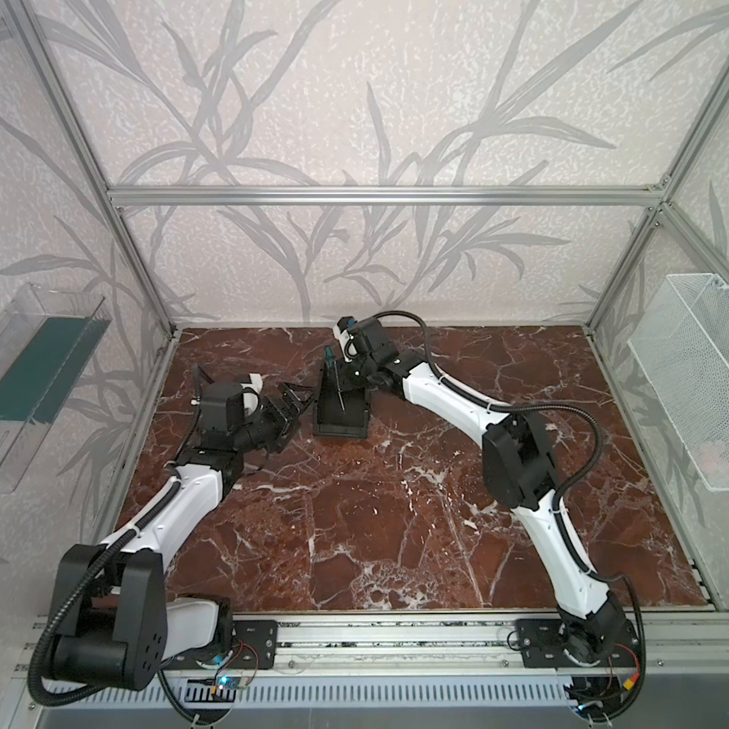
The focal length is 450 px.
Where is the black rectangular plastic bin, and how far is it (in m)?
(355, 429), 0.980 m
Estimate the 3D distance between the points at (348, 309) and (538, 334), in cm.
52.5
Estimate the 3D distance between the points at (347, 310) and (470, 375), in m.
0.368
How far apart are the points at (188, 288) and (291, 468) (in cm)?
56.5
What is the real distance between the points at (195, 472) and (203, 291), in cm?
70.9
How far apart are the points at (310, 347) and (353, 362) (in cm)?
32.1
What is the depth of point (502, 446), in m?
0.590
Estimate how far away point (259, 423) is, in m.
0.748
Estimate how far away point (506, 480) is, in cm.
59.9
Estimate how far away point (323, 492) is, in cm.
93.5
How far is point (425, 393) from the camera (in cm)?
70.9
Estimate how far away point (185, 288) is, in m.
1.176
